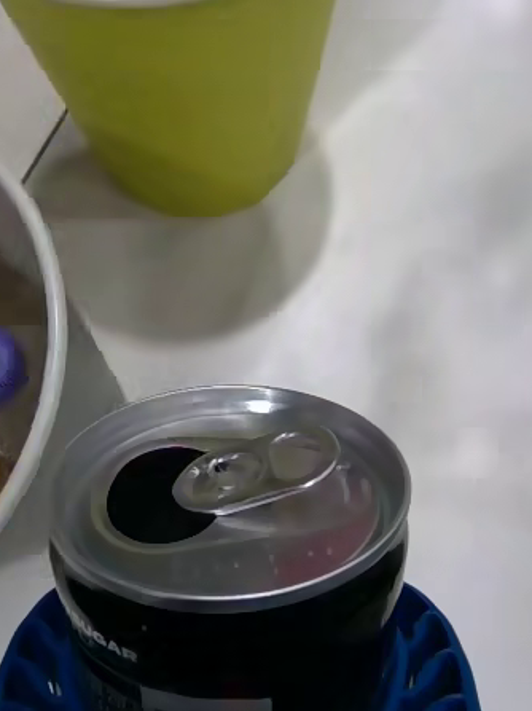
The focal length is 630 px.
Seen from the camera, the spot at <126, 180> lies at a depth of 43.6 cm.
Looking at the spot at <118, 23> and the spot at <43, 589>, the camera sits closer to the spot at <118, 23>.
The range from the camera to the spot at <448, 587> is 39.8 cm.
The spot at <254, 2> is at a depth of 26.0 cm.
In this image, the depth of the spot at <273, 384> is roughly 43.2 cm.
